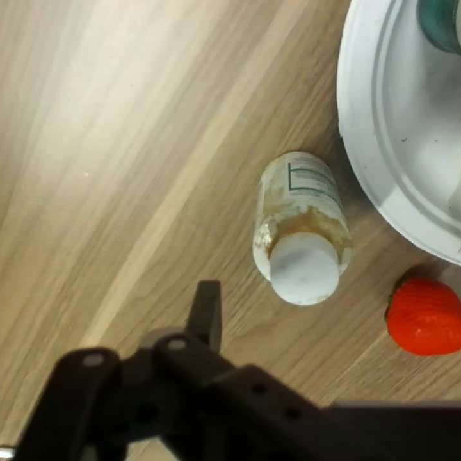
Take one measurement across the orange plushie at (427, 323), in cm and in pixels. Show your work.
Physical size ≈ 4.4 cm
Edges: (427, 276), (427, 356)
Apparent size = 356 - 276 = 80 px
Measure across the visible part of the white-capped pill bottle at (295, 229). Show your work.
Physical size ≈ 3.9 cm
Edges: (252, 242), (344, 216)
Apparent size = √((344 - 252)² + (242 - 216)²) = 96 px
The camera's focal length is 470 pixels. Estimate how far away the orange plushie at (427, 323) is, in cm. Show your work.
Distance from the camera = focal length × physical size / apparent size = 470 × 4.4 / 80 = 25.9 cm
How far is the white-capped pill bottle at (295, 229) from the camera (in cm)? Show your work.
Distance from the camera = focal length × physical size / apparent size = 470 × 3.9 / 96 = 19.1 cm
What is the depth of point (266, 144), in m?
0.252
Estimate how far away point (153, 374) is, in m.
0.111
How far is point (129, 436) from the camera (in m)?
0.114
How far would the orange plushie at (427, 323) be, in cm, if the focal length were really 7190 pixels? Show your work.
Distance from the camera = focal length × physical size / apparent size = 7190 × 4.4 / 80 = 395.5 cm
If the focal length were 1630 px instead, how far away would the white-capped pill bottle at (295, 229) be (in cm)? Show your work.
Distance from the camera = focal length × physical size / apparent size = 1630 × 3.9 / 96 = 66.2 cm
